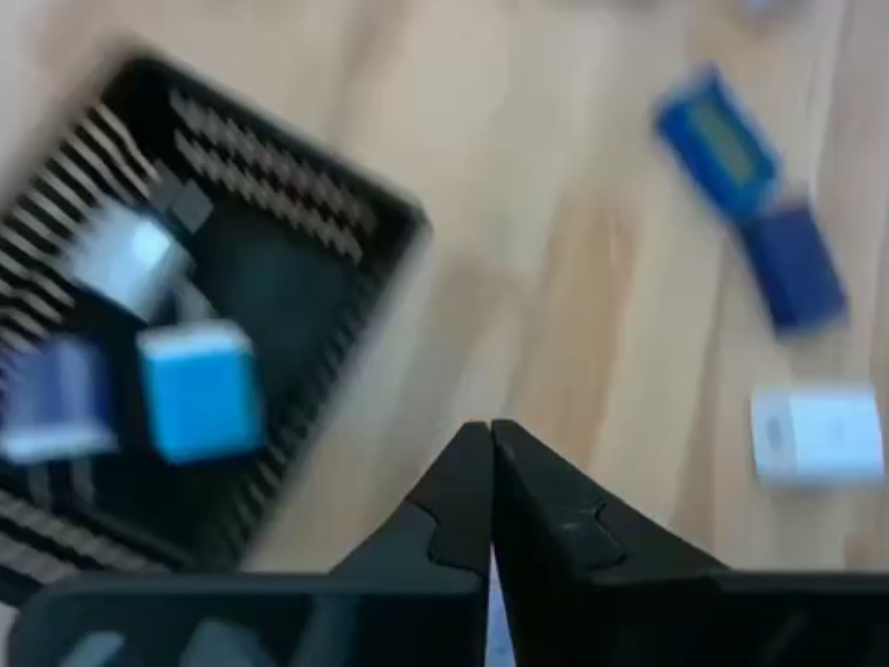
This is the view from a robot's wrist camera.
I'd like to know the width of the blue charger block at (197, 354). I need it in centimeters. I'd put it at 3.4 cm.
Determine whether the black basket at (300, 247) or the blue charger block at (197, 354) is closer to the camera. That's the blue charger block.
